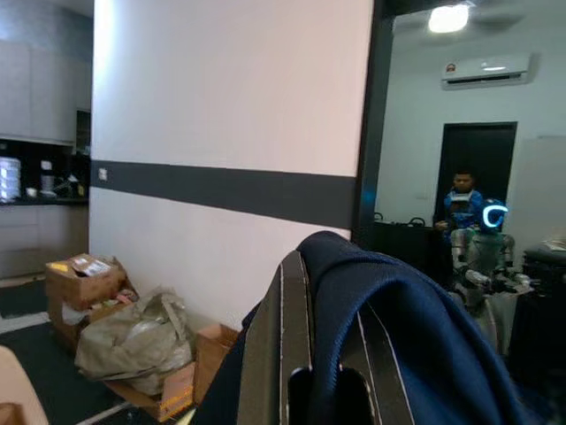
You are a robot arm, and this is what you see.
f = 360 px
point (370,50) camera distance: 1132 mm
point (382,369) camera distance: 64 mm
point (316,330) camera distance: 71 mm
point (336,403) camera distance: 62 mm
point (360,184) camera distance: 1167 mm
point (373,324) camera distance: 73 mm
